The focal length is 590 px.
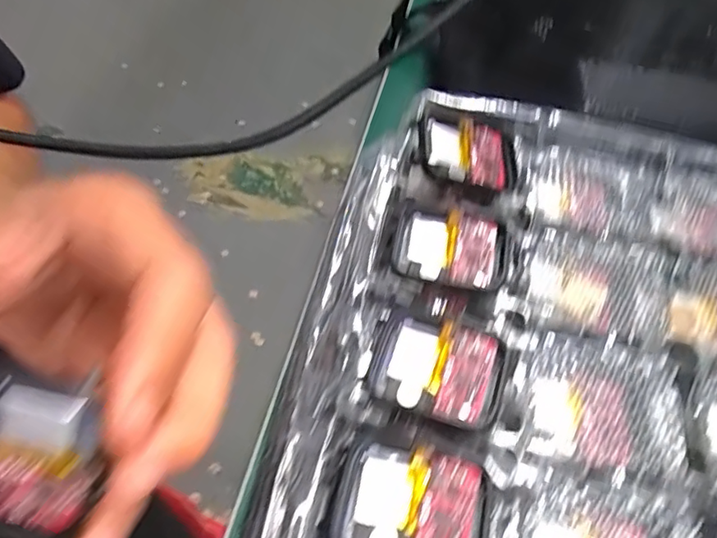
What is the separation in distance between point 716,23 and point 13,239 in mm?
373

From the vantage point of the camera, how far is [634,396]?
0.658ft

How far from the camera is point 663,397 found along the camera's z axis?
0.199 metres

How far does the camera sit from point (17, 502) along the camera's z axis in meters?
0.140

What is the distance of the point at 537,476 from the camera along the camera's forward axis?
0.595 ft

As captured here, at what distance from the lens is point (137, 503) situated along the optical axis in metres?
0.143

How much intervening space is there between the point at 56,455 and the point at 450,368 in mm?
118

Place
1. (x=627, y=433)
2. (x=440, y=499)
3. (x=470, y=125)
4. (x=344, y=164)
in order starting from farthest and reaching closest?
(x=344, y=164)
(x=470, y=125)
(x=627, y=433)
(x=440, y=499)

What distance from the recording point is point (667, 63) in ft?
1.200

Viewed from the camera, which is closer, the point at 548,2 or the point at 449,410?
the point at 449,410

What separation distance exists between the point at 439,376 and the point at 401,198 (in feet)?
0.252

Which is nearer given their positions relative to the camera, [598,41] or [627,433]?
[627,433]

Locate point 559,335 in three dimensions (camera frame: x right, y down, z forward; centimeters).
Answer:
(7.2, 2.4, 21.0)

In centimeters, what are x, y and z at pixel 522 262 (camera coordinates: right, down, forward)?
(6.4, -0.3, 23.0)

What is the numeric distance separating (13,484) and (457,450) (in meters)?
0.117

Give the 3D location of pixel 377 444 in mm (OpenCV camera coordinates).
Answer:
(6, 54, 180)

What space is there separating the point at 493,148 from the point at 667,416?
0.409 feet

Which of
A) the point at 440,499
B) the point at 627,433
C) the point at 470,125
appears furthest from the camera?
the point at 470,125

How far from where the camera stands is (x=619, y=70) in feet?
1.249

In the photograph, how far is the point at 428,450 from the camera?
0.177 m

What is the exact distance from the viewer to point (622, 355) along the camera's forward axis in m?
0.210

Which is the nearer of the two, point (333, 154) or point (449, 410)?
point (449, 410)

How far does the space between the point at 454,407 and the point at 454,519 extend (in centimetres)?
3.5
